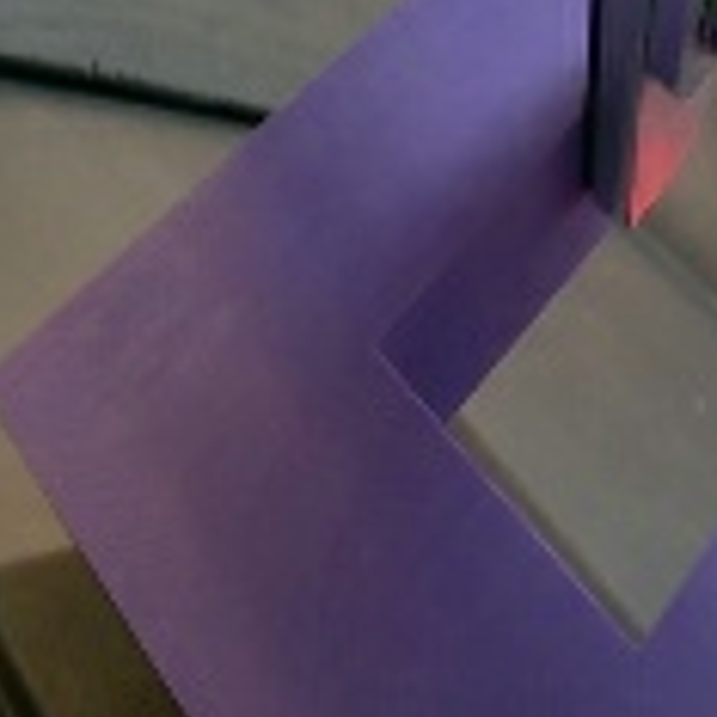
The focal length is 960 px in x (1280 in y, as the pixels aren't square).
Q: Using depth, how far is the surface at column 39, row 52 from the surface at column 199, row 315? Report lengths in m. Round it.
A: ~0.15 m
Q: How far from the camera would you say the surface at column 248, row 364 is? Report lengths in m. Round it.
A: ~0.17 m
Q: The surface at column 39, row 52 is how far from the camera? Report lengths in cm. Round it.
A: ~29 cm
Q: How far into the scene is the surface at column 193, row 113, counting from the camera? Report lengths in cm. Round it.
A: ~34 cm
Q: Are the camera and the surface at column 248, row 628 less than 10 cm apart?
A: no
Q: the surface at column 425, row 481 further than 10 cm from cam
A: yes
